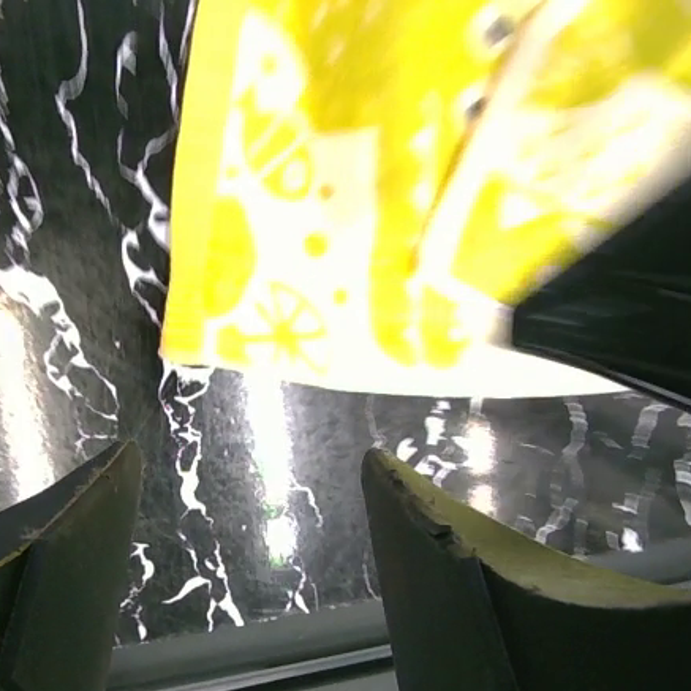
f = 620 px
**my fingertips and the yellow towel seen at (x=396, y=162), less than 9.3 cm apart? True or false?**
False

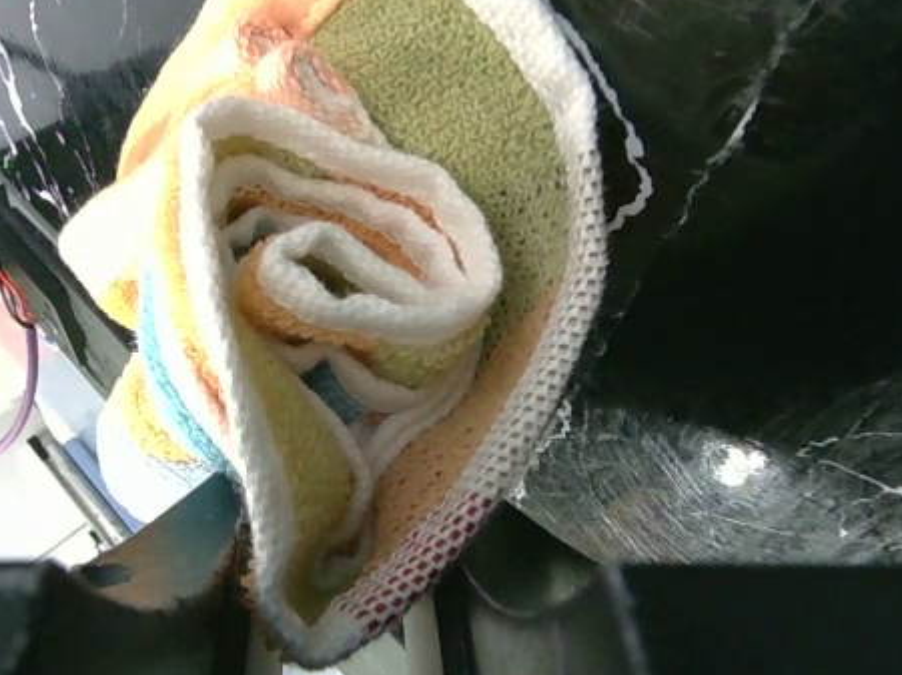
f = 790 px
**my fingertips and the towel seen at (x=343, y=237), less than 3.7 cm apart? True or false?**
False

